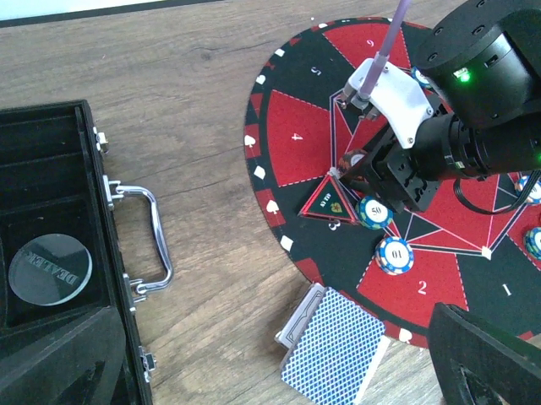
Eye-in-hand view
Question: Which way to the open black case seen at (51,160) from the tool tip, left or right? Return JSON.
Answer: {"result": "left"}

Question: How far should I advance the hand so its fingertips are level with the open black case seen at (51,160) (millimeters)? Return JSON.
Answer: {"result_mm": 221}

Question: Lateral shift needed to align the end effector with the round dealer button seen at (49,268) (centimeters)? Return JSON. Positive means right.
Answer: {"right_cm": -19.2}

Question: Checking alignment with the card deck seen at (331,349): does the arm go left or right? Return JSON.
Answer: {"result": "right"}

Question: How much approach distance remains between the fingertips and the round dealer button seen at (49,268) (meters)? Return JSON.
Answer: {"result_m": 0.159}

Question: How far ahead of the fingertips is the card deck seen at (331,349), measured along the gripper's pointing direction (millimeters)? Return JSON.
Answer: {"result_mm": 129}

